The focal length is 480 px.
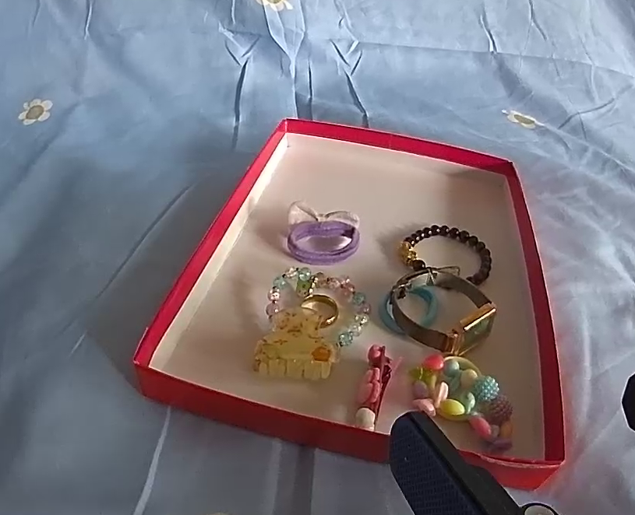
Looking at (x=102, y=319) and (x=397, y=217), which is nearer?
(x=102, y=319)

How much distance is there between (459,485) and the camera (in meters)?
0.085

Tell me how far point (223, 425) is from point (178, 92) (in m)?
0.420

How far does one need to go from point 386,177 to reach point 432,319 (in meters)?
0.162

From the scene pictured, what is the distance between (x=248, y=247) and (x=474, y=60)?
1.396ft

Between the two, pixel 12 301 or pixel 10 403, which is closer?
pixel 10 403

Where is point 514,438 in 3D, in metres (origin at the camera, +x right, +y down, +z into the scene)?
(0.106, 0.088, 0.220)

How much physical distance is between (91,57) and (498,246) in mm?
505

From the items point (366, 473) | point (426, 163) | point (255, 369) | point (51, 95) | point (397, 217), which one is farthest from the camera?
point (51, 95)

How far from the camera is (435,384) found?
0.241m

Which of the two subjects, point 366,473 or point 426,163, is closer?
point 366,473

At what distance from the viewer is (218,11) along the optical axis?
516mm

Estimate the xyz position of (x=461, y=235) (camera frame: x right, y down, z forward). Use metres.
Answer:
(0.108, -0.017, 0.347)

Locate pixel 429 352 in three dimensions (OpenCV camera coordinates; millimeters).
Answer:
(65, 51, 263)

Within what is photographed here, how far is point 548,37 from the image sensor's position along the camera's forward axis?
0.554 metres

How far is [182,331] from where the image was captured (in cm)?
25.8

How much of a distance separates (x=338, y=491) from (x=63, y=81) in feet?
1.846

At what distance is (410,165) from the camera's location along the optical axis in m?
0.422

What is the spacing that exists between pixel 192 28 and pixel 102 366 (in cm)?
44.2

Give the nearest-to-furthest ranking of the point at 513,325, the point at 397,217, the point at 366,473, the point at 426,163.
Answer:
the point at 366,473 < the point at 513,325 < the point at 397,217 < the point at 426,163

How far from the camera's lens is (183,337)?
0.256 metres

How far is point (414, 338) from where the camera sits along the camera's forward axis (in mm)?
266

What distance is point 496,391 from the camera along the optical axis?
0.755ft
